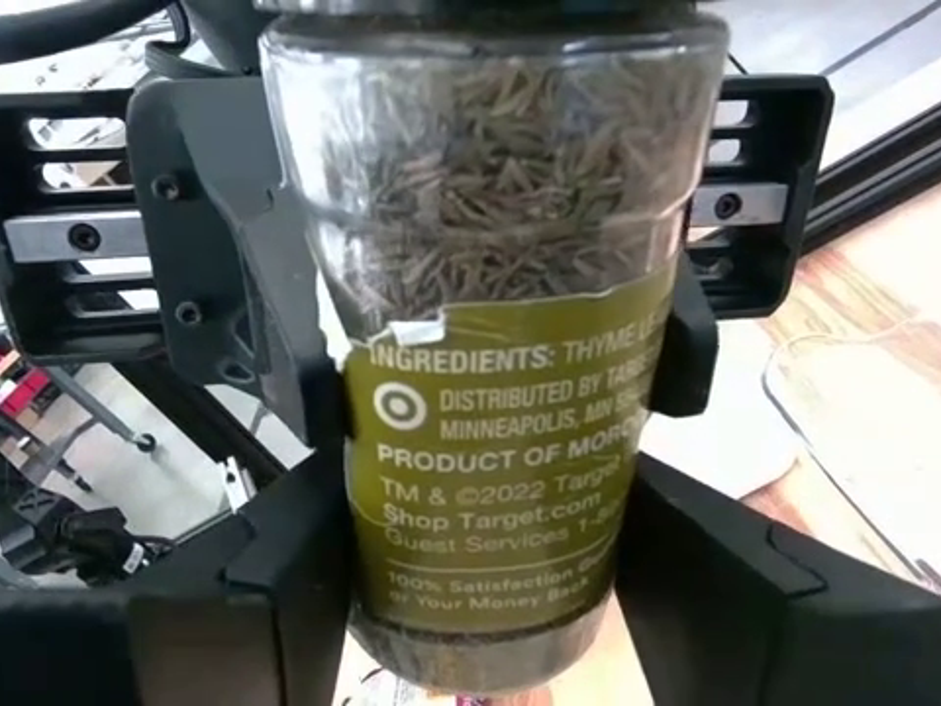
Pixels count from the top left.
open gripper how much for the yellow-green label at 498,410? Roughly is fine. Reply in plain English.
Something like 3 cm.
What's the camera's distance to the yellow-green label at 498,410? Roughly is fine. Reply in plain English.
Roughly 6 cm.
